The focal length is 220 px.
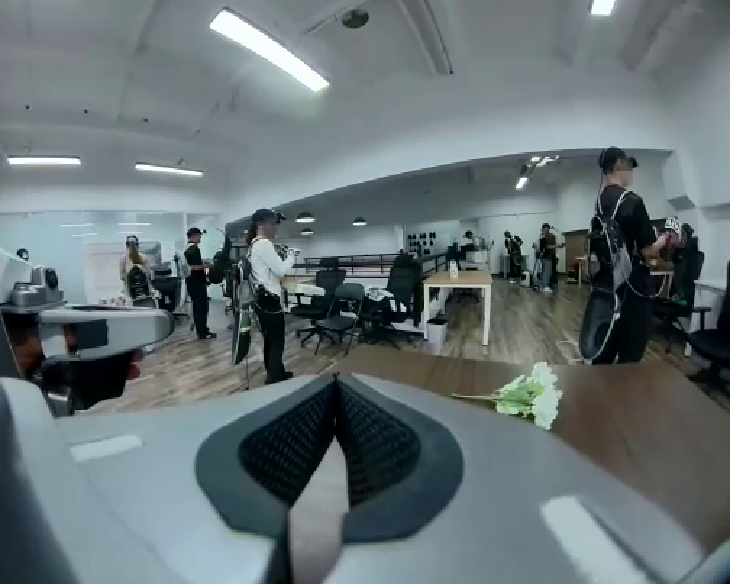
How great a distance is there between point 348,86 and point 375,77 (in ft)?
1.483

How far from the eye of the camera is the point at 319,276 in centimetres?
347.0

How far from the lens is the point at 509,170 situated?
15.475ft

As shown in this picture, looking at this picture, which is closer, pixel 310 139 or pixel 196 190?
pixel 310 139

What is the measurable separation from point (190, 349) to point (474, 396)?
3453mm

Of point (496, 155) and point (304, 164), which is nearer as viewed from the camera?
point (496, 155)

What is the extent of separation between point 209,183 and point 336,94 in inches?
150.33

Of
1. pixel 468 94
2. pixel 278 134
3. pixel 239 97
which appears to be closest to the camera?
pixel 468 94

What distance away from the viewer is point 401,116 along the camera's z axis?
99.24 inches

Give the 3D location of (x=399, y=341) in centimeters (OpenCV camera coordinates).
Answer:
(45.9, 66.1, 293.4)

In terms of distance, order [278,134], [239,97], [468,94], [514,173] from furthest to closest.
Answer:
[514,173], [278,134], [239,97], [468,94]

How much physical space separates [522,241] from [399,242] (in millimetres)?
3562

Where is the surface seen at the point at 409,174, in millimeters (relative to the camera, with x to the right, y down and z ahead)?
(643, -1605, 2771)

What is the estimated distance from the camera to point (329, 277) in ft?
11.069

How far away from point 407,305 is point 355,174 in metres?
2.072

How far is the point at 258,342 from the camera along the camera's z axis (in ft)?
9.575

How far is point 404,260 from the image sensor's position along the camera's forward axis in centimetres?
292.8

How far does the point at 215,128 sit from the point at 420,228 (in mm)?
5073

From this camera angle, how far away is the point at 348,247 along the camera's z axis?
5335 millimetres

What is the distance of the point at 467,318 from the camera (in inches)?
140.85

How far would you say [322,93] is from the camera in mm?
2629

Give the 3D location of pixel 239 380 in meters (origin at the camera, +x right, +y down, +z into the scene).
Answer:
(-1.254, 0.937, 1.971)

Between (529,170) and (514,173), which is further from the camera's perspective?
(514,173)
